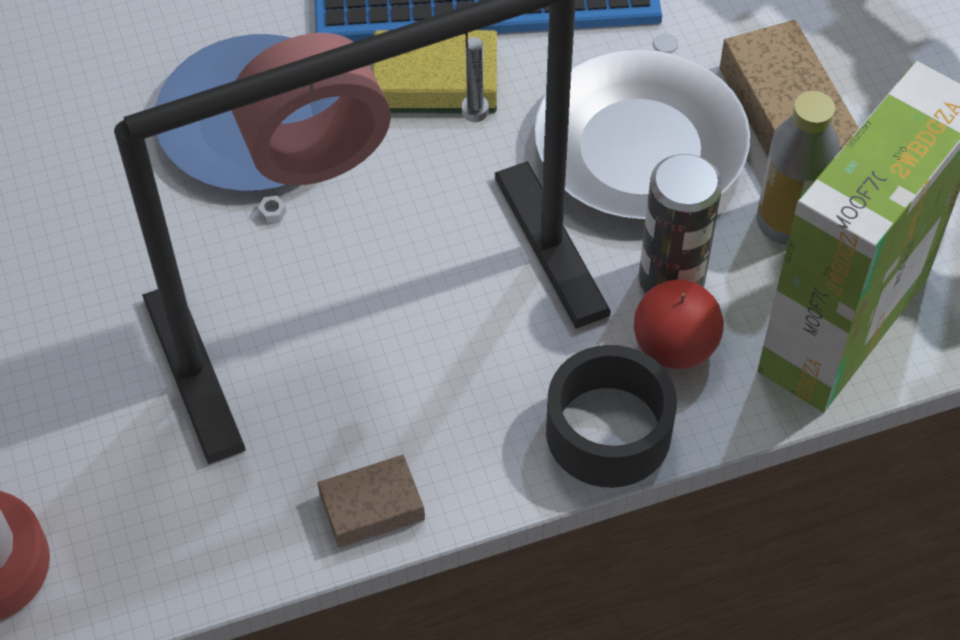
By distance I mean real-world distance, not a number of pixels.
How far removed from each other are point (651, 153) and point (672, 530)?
2.659 feet

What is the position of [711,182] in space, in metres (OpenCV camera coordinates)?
(0.170, -0.101, 1.337)

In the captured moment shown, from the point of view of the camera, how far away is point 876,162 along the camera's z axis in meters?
1.235

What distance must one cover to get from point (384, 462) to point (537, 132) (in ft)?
1.075

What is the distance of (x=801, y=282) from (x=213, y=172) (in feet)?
1.647

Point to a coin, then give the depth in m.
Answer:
(666, 43), 1.582 m

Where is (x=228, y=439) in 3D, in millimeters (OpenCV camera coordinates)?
(-188, 89, 1363)

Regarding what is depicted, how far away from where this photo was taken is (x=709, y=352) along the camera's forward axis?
137.7cm

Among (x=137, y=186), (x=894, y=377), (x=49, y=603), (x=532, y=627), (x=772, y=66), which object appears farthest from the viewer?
(x=532, y=627)

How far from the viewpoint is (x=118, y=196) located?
59.03 inches

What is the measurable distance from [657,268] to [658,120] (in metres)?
0.186

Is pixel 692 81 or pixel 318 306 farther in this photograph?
pixel 692 81

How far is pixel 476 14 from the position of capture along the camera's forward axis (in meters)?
1.193

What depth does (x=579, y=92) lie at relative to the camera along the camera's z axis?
5.045 feet

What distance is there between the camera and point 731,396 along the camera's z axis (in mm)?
1395

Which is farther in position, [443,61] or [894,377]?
[443,61]

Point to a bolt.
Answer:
[474,83]

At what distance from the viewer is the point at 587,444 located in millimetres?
1318

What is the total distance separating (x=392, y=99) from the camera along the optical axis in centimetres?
152.8
